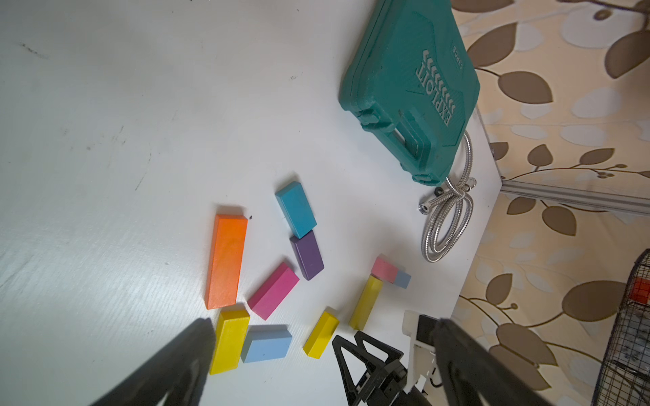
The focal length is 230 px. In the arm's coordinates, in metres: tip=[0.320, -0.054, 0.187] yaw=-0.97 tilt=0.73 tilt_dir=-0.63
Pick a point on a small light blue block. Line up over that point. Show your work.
Small light blue block: at (402, 279)
Spot straight below the gripper: (214, 225)
Error right in the image: about 0.325 m
Error up in the image: about -0.177 m
Image right, in the arm's axes = (cos(yaw), sin(yaw)) = (cos(-0.97), sin(-0.97)) = (0.565, -0.825)
Image up, in the arm's axes = (-sin(yaw), cos(yaw)) = (0.825, 0.565)
Move = error right * image right + error up * image up = 0.325 * (0.565, -0.825) + (-0.177) * (0.825, 0.565) = (0.038, -0.368) m
New position = tip + move = (0.320, -0.054) + (0.038, -0.368) = (0.358, -0.422) m
Distance to move = sqrt(0.038^2 + (-0.368)^2) = 0.370 m
Lined up before moving (within 0.02 m)? 0.370 >= 0.02, so no
